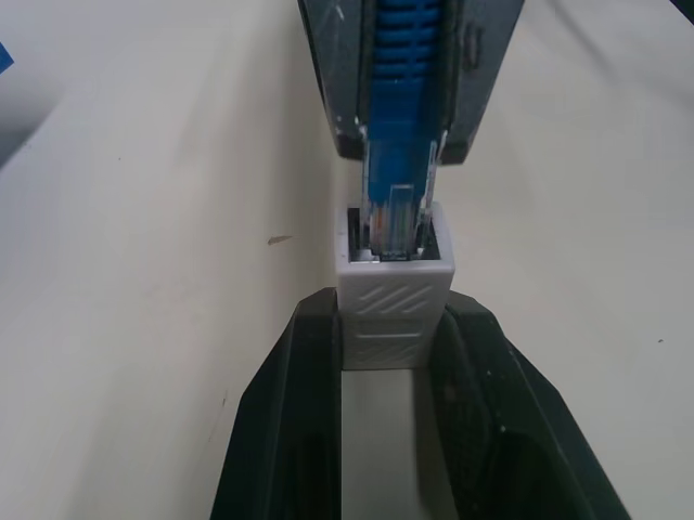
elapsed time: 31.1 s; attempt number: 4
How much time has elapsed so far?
The elapsed time is 31.1 seconds.
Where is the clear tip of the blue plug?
In the white connector's opening
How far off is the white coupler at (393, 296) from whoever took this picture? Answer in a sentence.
The depth of the white coupler at (393, 296) is 7.5 cm.
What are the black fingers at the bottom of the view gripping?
A small white connector block
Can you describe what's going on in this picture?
Two dark gripper fingers hold a small white connector over a pale, slightly marked surface. From above, another pair of grey jaws holds a blue cable plug with a clear tip, which is lined up with or going into the connector's opening.
